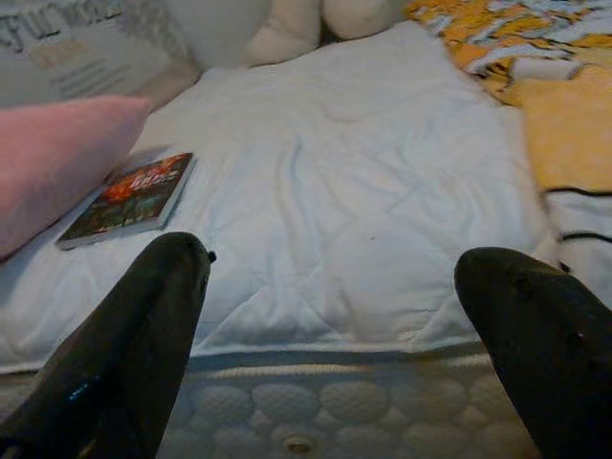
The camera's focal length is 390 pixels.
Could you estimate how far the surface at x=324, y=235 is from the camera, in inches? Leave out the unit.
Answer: 14.5
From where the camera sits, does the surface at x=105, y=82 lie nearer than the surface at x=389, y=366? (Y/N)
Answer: N
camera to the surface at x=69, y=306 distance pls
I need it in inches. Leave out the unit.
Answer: 15.9
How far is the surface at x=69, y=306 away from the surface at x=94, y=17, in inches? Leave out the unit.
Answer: 37.7
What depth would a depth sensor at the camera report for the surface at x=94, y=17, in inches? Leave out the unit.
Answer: 40.8
